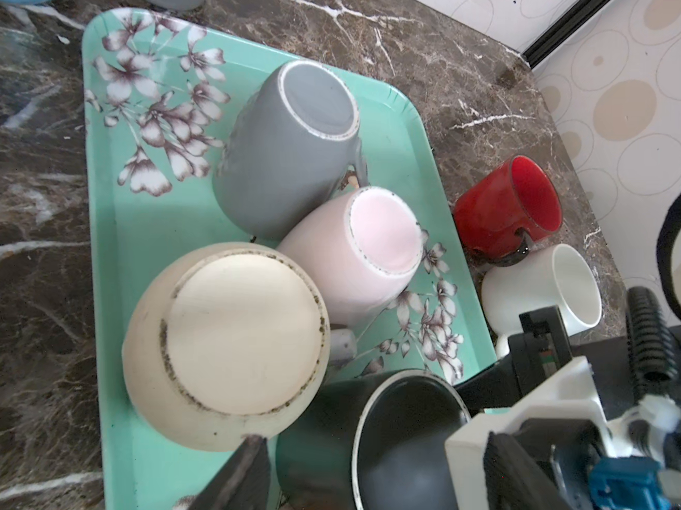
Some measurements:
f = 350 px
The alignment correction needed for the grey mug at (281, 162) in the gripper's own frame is 6 centimetres to the left and 4 centimetres up.
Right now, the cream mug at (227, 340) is 8 centimetres from the gripper tips.
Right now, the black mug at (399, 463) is 8 centimetres from the gripper tips.
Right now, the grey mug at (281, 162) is 16 centimetres from the gripper tips.
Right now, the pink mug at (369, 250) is 10 centimetres from the gripper tips.
